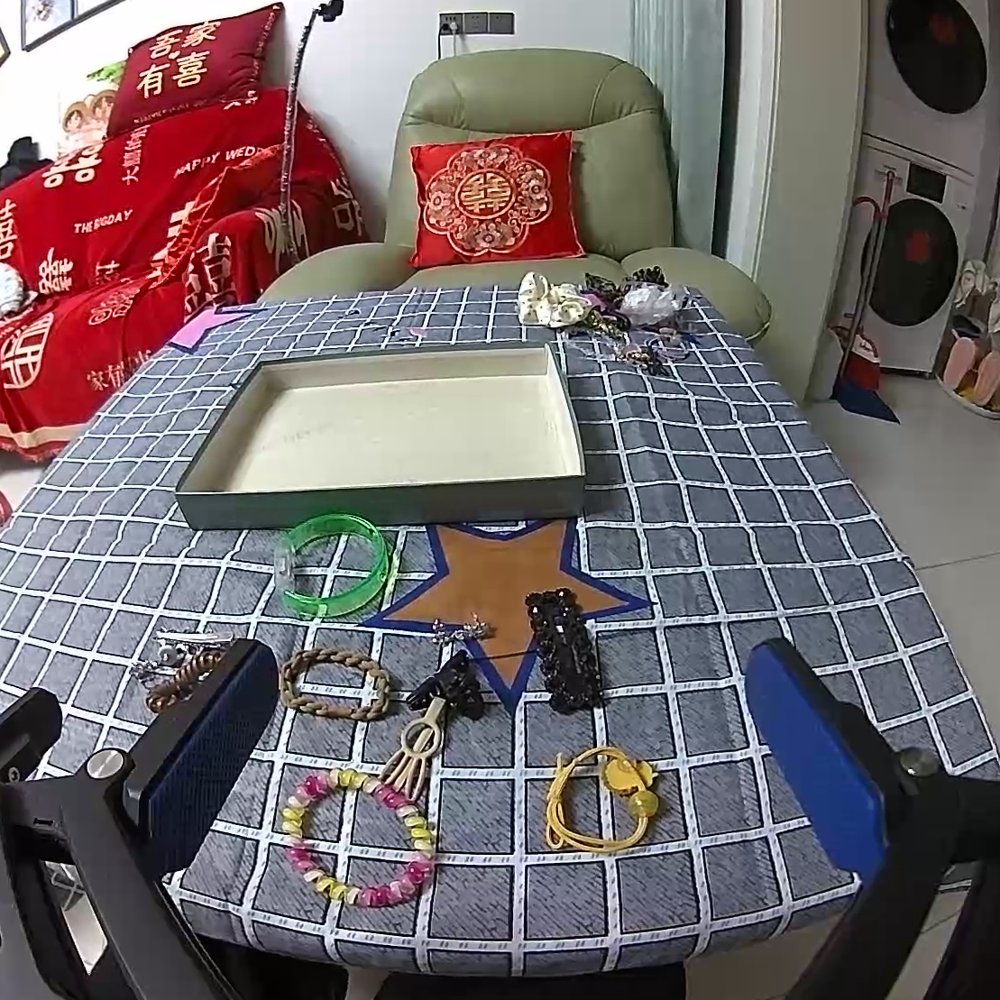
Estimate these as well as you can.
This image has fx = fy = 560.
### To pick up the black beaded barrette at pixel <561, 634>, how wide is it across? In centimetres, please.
3.0 cm.

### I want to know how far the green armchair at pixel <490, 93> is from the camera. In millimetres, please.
1244 mm.

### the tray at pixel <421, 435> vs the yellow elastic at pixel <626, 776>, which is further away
The tray.

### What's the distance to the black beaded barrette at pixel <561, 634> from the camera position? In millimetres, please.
294 mm.

